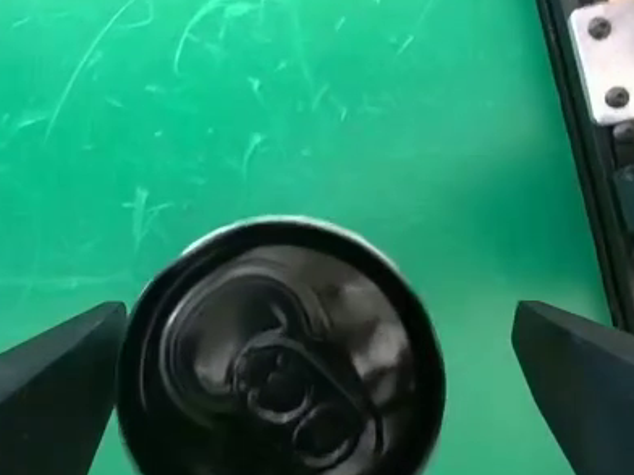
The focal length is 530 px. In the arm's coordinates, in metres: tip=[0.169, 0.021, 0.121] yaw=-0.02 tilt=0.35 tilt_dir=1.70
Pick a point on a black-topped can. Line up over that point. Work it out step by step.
Black-topped can: pixel (285, 375)
Spot straight below the gripper: (337, 332)
Gap right in the picture: about -0.009 m
Gap up in the picture: about -0.003 m
Picture right, in the arm's axes = (cos(yaw), sin(yaw)) = (cos(-0.02), sin(-0.02)) = (1.000, -0.020)
Picture up, in the arm's axes = (-sin(yaw), cos(yaw)) = (0.020, 1.000)
Move = gap right * picture right + gap up * picture up = -0.009 * (1.000, -0.020) + (-0.003) * (0.020, 1.000) = (-0.009, -0.003) m
Goal = tip + move = (0.169, 0.021) + (-0.009, -0.003) = (0.160, 0.018) m
Length of the move = sqrt((-0.009)^2 + (-0.003)^2) = 0.009 m
Lined up before the move (within 0.02 m)? 0.009 < 0.02, so yes
